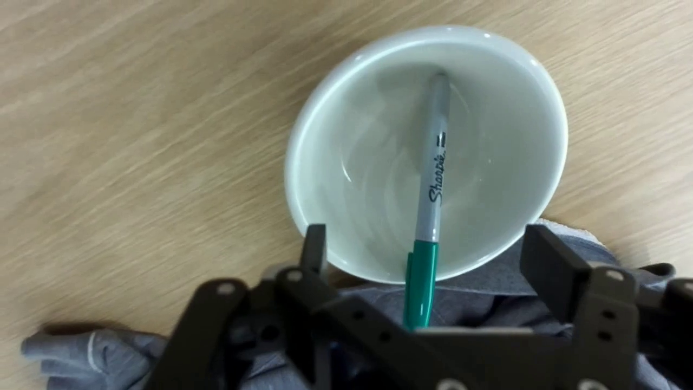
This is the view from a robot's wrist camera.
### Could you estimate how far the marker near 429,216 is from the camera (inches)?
~7.9 inches

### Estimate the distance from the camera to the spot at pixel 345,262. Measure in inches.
~8.0 inches

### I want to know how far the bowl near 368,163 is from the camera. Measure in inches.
~9.3 inches

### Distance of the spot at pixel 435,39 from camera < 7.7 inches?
yep

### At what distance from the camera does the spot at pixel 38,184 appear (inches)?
~8.9 inches

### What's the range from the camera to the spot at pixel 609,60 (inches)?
~8.9 inches

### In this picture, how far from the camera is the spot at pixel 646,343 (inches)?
~4.5 inches

